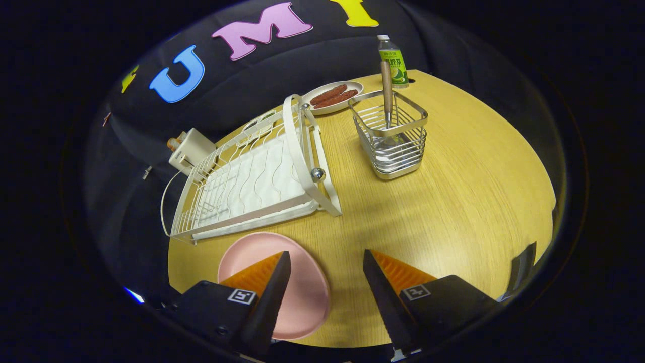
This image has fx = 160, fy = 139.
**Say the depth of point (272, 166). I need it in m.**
0.335

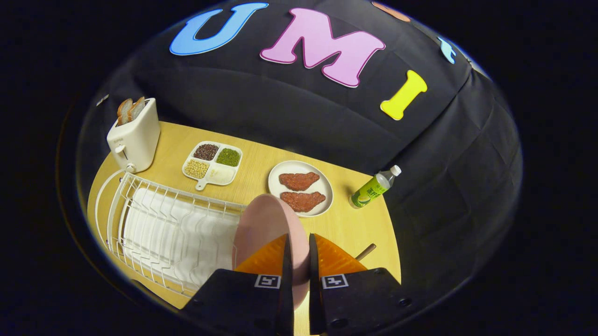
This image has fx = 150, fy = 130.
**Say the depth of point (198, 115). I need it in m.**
0.453

